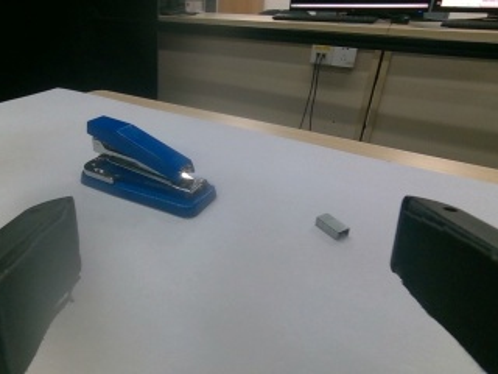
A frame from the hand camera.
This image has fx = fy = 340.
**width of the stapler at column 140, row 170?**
0.057 m.

